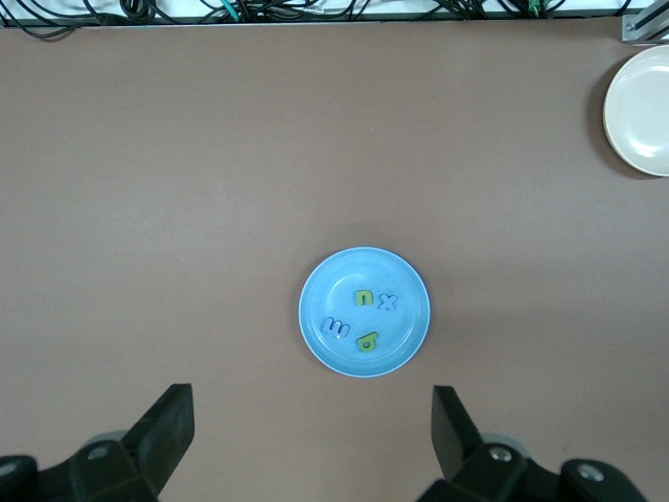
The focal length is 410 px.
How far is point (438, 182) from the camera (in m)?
0.640
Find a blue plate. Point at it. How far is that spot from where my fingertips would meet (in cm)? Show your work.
Where the fingertips would meet: at (312, 408), depth ≈ 16.4 cm
Blue plate: at (345, 276), depth ≈ 63.4 cm
Ahead = object depth - fingertip depth = 63.4 - 16.4 = 47.0 cm
Right of the fingertips ≈ 2.2 cm
Down from the fingertips ≈ -2.9 cm
Total distance = sqrt(ahead^2 + right^2 + down^2) = sqrt(47.0^2 + 2.2^2 + (-2.9)^2) = 47.1 cm
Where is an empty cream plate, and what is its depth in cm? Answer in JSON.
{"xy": [627, 137], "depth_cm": 63.1}
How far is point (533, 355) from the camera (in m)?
0.649
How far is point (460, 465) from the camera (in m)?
0.113
